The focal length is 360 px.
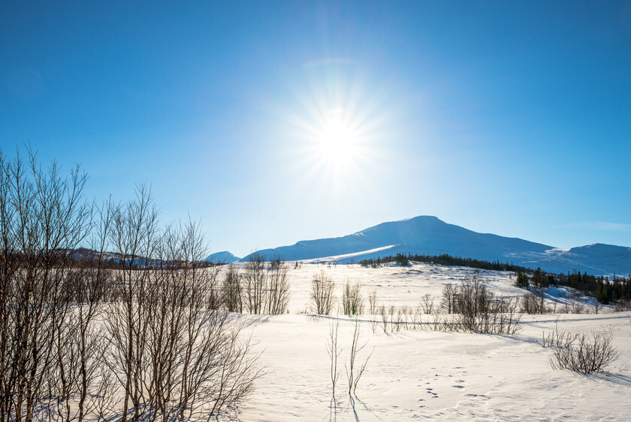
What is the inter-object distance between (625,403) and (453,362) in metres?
3.60

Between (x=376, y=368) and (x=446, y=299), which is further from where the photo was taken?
(x=446, y=299)

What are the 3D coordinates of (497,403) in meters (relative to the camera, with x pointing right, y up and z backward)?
(2.86, -3.03, -5.28)

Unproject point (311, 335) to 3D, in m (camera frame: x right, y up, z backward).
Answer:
(-0.10, -4.39, -12.37)

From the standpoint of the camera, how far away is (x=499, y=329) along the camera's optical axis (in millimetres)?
13325

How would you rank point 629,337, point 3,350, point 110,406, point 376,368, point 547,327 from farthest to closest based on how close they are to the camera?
point 547,327
point 629,337
point 376,368
point 110,406
point 3,350

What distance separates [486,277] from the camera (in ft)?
154

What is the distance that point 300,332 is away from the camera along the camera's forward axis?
42.4 ft

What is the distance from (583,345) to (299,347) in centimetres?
728

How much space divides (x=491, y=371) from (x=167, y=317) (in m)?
6.56

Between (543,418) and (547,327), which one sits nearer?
(543,418)

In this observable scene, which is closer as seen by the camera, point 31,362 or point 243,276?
point 31,362

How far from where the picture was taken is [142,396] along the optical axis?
478 cm

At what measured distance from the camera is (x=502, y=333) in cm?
1282

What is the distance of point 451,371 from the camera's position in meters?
7.47

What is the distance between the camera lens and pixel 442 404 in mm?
5401

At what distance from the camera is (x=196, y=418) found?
507 cm

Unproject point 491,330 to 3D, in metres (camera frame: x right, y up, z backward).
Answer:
(7.06, -4.82, -13.56)

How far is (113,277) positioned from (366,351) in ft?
21.8

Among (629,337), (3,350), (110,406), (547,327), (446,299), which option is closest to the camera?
(3,350)

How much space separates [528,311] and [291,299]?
18159 millimetres

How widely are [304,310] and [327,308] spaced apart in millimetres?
1727

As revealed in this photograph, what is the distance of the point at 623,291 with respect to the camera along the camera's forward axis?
40.0 metres
